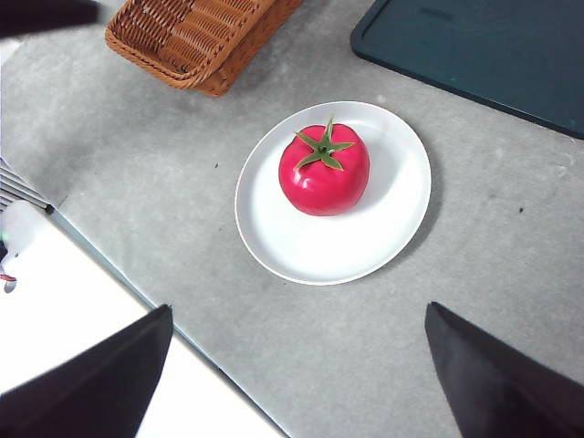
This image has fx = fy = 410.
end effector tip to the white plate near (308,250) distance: 10.0 inches
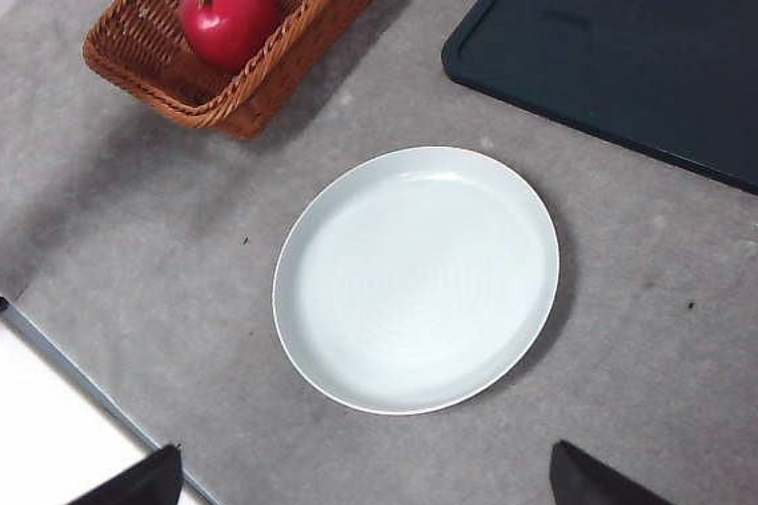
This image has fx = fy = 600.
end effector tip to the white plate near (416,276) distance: 10.9 inches
